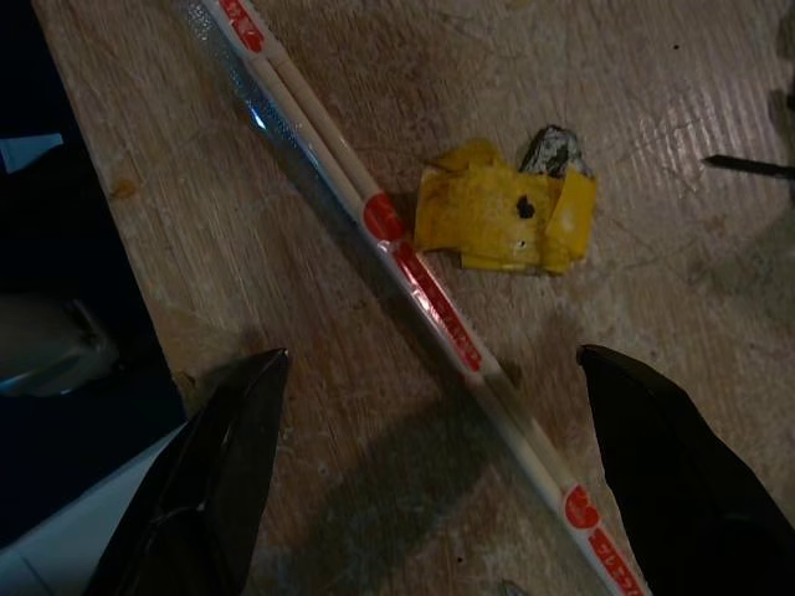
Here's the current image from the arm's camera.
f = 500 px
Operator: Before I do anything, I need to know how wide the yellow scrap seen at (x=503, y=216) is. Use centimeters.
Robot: It's about 2.3 centimeters across.
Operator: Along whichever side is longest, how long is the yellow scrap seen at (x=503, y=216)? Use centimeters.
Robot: Around 4.1 centimeters, longest side.
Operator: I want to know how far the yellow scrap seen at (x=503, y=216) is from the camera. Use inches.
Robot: Somewhere near 4.5 inches.
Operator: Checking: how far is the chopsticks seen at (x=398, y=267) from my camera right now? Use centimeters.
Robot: About 11.3 centimeters from the camera.
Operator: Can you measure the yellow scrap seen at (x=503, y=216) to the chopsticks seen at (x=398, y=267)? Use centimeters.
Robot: Looks like 2.6 centimeters.
